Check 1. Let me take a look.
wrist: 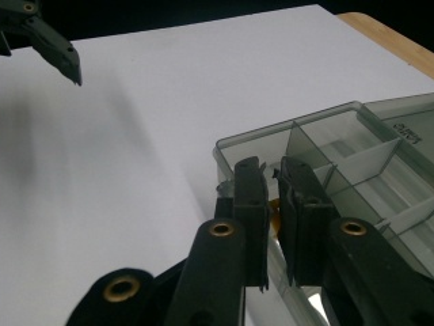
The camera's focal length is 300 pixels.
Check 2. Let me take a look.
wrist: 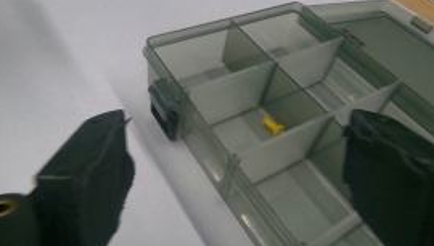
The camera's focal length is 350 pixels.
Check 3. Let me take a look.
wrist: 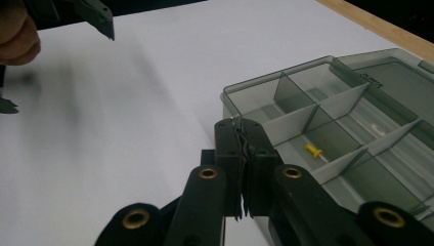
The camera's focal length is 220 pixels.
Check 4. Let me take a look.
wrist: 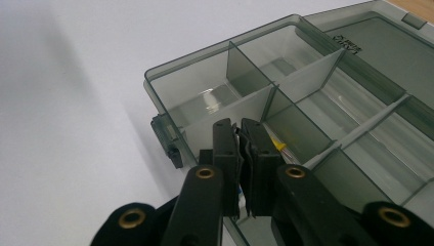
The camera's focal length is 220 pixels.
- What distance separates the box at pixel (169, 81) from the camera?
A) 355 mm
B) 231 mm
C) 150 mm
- C) 150 mm
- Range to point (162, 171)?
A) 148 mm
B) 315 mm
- A) 148 mm
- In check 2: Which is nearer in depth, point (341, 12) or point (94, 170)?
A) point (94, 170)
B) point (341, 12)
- A) point (94, 170)
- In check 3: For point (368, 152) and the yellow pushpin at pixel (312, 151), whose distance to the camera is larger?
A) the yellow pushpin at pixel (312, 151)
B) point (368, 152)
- A) the yellow pushpin at pixel (312, 151)
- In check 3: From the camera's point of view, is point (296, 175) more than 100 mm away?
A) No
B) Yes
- A) No
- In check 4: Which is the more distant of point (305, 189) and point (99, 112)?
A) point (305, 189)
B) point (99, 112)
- B) point (99, 112)
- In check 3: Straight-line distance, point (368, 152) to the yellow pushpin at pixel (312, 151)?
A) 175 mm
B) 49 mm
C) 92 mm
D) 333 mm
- B) 49 mm
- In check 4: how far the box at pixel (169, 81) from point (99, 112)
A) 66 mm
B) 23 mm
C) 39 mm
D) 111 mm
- A) 66 mm
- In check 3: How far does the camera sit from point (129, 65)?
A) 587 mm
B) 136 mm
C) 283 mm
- C) 283 mm
